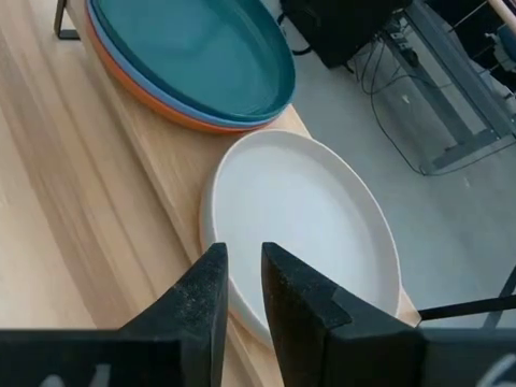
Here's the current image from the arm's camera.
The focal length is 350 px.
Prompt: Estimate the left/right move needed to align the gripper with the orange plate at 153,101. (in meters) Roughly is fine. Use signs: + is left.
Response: 0.06

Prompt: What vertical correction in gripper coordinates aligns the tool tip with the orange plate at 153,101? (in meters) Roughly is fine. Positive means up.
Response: 0.03

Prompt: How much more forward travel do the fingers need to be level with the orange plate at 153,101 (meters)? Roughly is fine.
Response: 0.16

